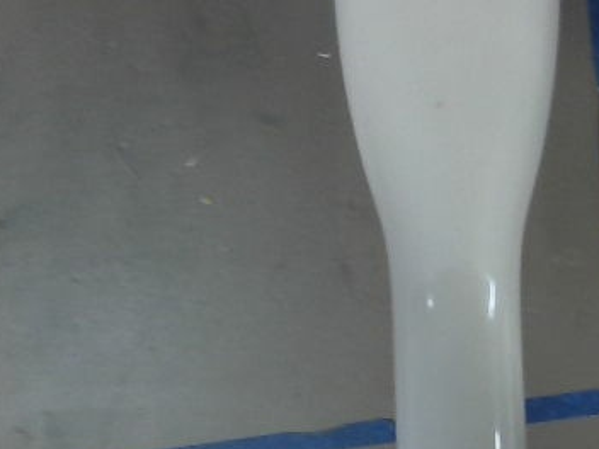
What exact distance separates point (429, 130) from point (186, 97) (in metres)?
0.139

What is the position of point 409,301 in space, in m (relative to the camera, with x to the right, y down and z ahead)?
(0.019, 0.014, 0.138)

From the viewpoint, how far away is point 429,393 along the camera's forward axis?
136mm

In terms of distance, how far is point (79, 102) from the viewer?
26.1cm

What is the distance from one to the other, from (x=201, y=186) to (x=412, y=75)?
14.2 cm

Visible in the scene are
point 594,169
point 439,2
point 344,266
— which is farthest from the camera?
point 344,266

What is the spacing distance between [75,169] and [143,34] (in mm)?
49

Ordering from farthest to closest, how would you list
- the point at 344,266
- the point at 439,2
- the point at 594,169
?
the point at 344,266, the point at 594,169, the point at 439,2

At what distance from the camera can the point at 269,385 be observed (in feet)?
0.906

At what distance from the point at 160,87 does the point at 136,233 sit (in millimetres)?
49

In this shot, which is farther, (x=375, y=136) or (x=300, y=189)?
(x=300, y=189)

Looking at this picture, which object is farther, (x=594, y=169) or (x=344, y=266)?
(x=344, y=266)

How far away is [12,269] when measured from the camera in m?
0.278

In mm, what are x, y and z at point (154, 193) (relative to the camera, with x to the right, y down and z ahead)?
(-47, -10, 265)

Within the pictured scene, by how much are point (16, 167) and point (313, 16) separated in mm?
109

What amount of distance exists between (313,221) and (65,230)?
0.270 feet

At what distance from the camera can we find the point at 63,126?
0.264 m

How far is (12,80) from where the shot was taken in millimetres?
263

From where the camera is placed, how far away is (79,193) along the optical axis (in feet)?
0.881

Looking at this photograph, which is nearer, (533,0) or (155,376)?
(533,0)

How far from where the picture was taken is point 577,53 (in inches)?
9.13

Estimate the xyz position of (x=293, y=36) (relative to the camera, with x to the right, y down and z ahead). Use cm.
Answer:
(-0.2, -5.8, 24.7)

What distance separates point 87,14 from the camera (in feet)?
0.834
